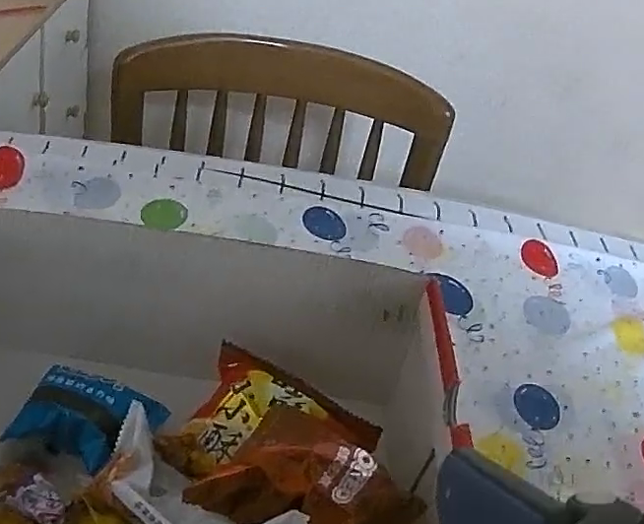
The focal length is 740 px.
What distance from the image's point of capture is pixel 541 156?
1.391 metres

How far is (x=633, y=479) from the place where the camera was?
0.467m

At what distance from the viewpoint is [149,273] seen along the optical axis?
1.356 feet

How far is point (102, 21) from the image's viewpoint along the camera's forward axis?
119.8 cm

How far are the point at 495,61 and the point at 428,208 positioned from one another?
2.275 feet

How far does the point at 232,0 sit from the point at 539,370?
0.896 metres

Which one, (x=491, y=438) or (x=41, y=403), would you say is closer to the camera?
(x=41, y=403)

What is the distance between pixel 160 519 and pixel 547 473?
0.906ft

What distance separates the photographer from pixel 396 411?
0.444m

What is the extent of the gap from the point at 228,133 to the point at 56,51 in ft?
0.931

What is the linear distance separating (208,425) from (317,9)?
100.1 centimetres

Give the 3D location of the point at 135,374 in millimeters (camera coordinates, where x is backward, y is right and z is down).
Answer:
(-442, -115, 70)

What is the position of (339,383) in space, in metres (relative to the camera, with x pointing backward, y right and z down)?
(-0.458, 0.012, 0.076)

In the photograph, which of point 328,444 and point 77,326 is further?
point 77,326

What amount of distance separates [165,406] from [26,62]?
614 mm

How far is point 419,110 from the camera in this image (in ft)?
3.037

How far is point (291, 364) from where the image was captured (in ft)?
1.470

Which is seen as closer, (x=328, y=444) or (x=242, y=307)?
(x=328, y=444)

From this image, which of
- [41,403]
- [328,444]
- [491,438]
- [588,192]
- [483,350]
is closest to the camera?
[328,444]

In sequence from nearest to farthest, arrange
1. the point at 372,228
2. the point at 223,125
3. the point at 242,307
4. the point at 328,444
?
the point at 328,444 < the point at 242,307 < the point at 372,228 < the point at 223,125

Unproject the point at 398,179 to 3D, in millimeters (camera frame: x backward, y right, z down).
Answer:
(-1036, 109, -116)

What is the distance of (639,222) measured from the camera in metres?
1.487

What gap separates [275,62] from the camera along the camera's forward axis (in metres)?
0.915
